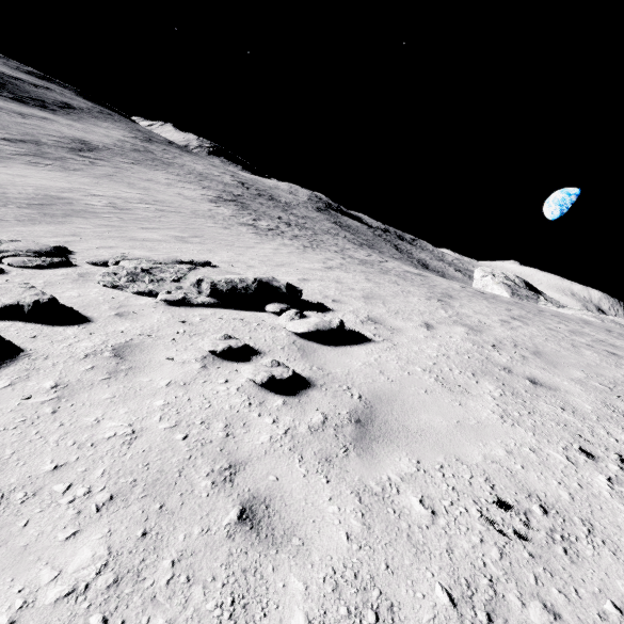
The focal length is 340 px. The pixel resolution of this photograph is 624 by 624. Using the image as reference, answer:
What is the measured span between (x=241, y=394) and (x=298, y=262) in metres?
10.3

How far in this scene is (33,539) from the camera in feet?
6.13

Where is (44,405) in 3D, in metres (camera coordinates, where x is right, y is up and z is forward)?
(-2.24, -0.78, 2.96)

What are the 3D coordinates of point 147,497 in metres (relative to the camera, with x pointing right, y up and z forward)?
(-1.01, -1.14, 2.16)

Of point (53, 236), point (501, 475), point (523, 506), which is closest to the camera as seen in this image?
point (523, 506)

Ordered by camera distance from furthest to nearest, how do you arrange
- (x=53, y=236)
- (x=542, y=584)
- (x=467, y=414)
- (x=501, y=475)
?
(x=53, y=236)
(x=467, y=414)
(x=501, y=475)
(x=542, y=584)

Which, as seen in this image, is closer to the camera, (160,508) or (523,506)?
(160,508)

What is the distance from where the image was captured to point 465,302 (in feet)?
34.8

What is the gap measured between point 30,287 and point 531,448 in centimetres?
643

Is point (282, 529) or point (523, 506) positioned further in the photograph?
point (523, 506)

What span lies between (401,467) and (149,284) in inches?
218

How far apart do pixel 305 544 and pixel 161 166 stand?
59.8 metres

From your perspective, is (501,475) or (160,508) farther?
(501,475)

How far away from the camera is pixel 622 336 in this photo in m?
10.7

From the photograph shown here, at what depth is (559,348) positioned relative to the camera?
6590mm

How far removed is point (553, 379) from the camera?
15.5ft

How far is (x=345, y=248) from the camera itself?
3316cm

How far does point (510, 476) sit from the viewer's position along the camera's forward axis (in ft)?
8.81

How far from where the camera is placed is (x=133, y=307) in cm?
560

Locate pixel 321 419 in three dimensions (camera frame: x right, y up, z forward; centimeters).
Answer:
(9, -99, 315)

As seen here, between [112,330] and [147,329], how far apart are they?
1.36ft

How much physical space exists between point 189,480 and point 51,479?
0.84 metres

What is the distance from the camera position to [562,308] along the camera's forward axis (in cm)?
4048
